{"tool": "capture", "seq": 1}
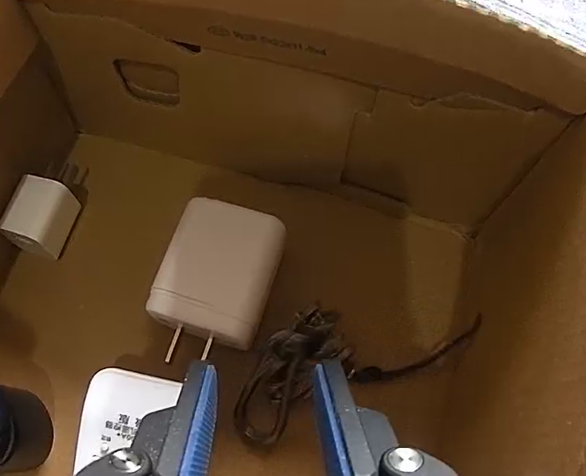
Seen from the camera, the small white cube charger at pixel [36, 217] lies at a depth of 17.5 cm.
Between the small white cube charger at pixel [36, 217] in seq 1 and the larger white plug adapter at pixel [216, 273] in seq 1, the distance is 8.6 cm.
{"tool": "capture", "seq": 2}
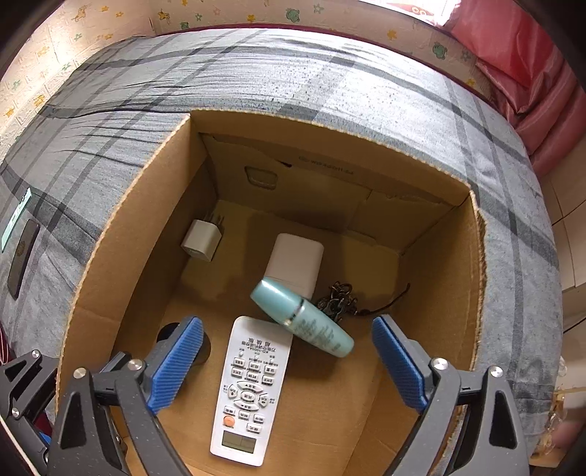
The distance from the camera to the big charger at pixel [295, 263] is 18.3 cm.
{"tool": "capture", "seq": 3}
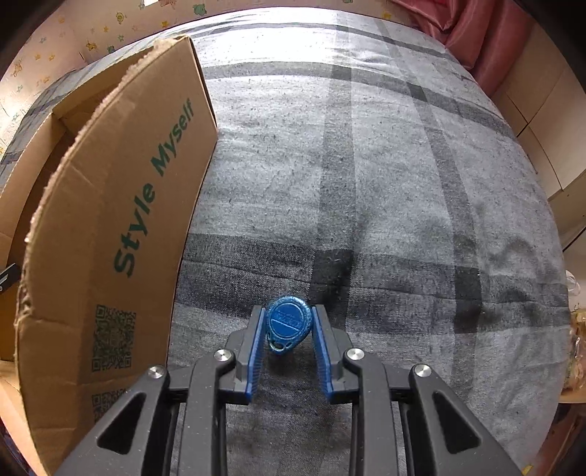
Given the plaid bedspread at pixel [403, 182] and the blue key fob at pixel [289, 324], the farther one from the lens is the plaid bedspread.
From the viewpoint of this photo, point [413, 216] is 15.8 cm away.
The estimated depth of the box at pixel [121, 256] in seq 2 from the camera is 11.1 cm.
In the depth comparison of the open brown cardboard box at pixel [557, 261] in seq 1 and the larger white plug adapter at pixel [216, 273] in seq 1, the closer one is the open brown cardboard box.
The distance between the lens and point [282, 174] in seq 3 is 17.4 cm.
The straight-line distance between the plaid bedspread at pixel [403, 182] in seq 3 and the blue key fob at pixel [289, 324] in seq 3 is 14.9 cm.
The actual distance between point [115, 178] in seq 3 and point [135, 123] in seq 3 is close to 3.1 cm.
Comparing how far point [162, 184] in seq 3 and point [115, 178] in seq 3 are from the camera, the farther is point [162, 184] in seq 3.
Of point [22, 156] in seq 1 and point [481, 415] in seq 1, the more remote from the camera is point [22, 156] in seq 1.
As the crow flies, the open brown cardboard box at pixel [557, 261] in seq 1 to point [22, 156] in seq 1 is 21.3 cm.
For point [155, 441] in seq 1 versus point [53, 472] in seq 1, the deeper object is point [53, 472] in seq 1.
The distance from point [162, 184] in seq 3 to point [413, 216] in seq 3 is 18.2 cm.
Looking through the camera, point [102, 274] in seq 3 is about 7.4 cm away.
